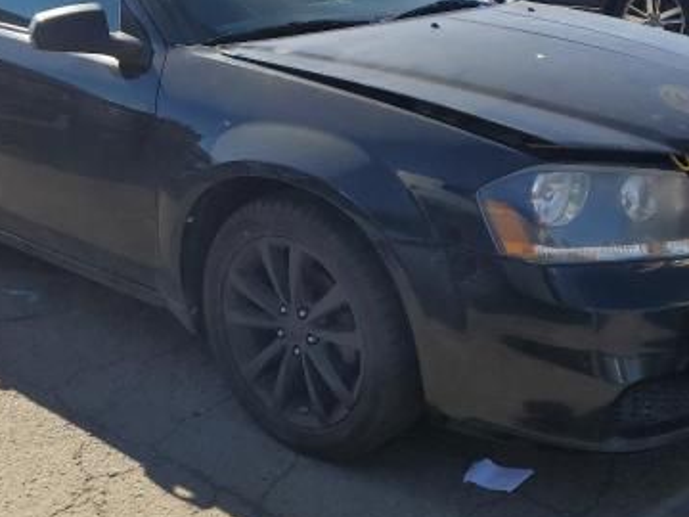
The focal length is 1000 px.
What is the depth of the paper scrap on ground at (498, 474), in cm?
286.1
